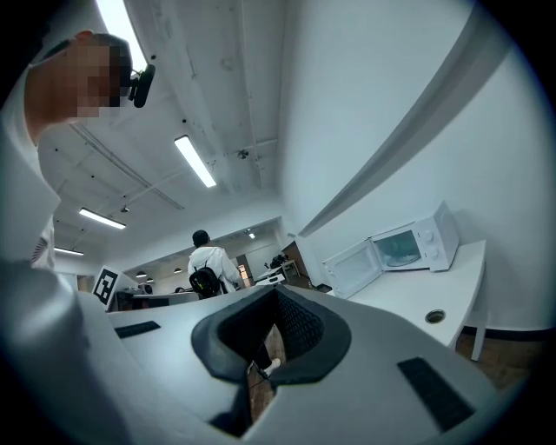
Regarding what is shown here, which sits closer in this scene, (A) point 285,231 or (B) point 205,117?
(B) point 205,117

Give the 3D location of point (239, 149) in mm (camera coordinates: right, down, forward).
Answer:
(-716, -1328, 2158)

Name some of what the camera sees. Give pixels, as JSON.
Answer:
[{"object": "microwave", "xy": [408, 247]}]

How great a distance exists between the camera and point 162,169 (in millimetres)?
2048

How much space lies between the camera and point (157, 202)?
2.795 m

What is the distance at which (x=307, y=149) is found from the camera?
150.1cm

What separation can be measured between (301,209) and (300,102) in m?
1.727

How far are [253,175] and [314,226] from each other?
2.086 metres

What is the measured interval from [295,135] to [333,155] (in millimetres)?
802

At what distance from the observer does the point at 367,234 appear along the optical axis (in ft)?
4.019

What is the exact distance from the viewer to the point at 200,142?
1871 millimetres

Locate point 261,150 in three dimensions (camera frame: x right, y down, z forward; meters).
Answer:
(-0.337, -1.454, 2.443)

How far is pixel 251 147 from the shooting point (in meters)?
2.201

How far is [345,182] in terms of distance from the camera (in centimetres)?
109.5

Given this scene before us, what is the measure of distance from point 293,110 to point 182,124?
1.722 metres

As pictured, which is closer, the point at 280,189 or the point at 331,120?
the point at 331,120

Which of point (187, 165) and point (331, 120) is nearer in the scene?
point (331, 120)

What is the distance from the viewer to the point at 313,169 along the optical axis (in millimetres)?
1546
